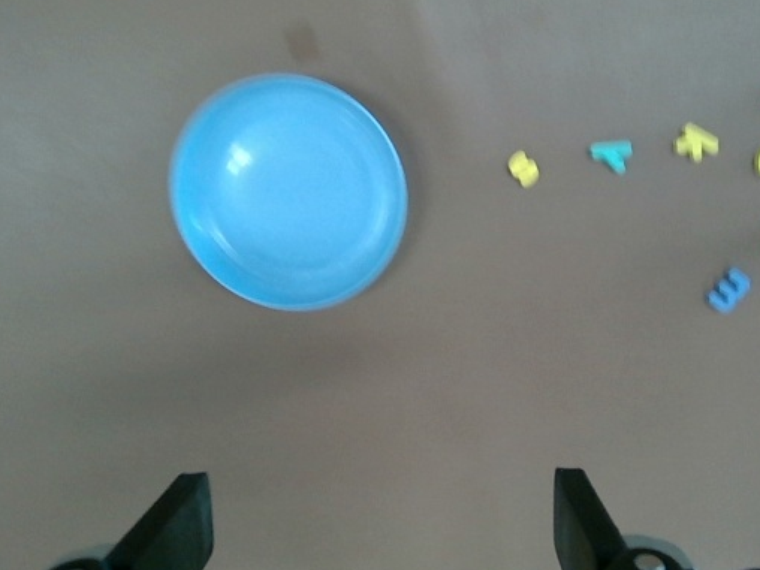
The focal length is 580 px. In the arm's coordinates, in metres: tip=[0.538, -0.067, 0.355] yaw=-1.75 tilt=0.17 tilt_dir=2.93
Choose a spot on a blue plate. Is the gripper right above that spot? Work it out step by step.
Blue plate: at (289, 187)
Where the gripper would land: (412, 225)
Gap right in the image ≈ -0.107 m
Gap up in the image ≈ 0.036 m
Image right, in the arm's axes = (cos(yaw), sin(yaw)) = (cos(-1.75), sin(-1.75)) = (-0.178, -0.984)
Image up, in the arm's axes = (-sin(yaw), cos(yaw)) = (0.984, -0.178)
Move = gap right × image right + gap up × image up = -0.107 × (-0.178, -0.984) + 0.036 × (0.984, -0.178) = (0.054, 0.099) m
New position = tip + move = (0.538, -0.067) + (0.054, 0.099) = (0.592, 0.032) m
Distance to move = √(0.054² + 0.099²) = 0.113 m
Lined up (within 0.02 m)? 0.113 ≥ 0.02, so no
